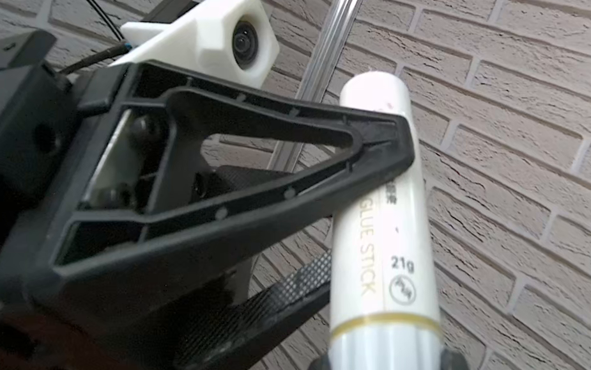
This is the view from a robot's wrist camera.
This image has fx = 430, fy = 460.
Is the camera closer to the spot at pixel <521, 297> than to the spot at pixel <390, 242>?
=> No.
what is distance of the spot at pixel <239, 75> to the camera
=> 7.6 in.
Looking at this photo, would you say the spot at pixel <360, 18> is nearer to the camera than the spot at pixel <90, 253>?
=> No.
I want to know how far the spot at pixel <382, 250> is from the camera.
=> 3.8 in.
